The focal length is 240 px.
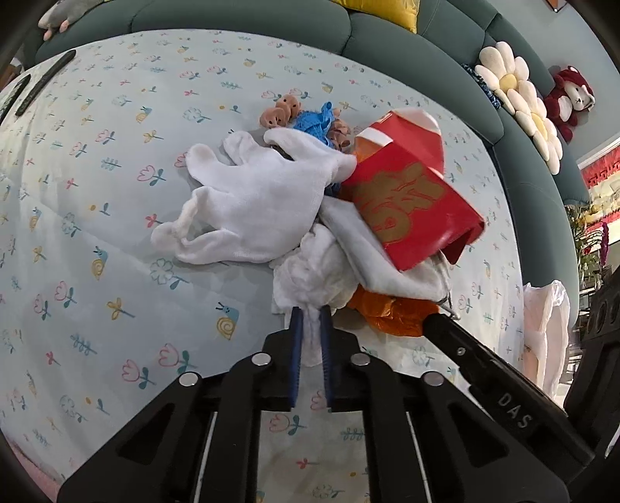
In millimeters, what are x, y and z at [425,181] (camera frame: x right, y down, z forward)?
(63, -38, 115)

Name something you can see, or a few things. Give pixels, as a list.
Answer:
- teal sofa (240, 27)
- pale flower-printed tablecloth (97, 216)

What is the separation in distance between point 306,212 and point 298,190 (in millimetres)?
12

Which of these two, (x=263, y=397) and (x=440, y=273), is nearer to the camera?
(x=263, y=397)

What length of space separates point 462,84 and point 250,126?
868 millimetres

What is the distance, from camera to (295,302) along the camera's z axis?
0.129m

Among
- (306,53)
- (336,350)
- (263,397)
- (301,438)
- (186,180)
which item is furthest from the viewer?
(306,53)

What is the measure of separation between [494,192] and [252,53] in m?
0.396

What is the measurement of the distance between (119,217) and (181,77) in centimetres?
16.7

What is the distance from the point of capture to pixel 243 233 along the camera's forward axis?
131mm

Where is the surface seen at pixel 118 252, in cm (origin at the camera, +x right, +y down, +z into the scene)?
(-12.5, 0.1, 11.8)

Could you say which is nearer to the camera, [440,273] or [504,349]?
[440,273]

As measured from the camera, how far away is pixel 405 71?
0.522 m

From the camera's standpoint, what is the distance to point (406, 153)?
0.125 m

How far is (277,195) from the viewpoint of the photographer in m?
0.125

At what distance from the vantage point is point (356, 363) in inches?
3.04

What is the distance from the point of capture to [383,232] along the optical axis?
121 mm

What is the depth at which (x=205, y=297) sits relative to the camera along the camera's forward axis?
5.13 inches
